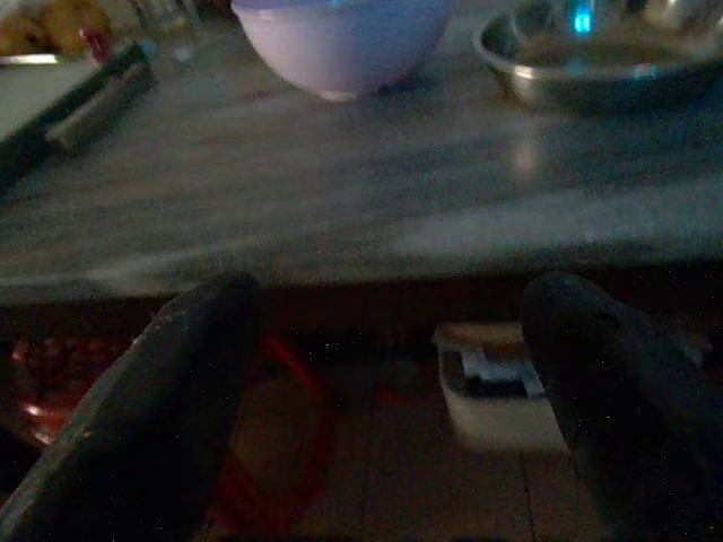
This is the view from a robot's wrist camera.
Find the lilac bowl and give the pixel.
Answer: (339, 40)
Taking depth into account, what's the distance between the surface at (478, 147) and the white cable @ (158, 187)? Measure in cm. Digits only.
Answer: not visible
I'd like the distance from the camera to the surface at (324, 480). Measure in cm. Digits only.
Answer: 82.3
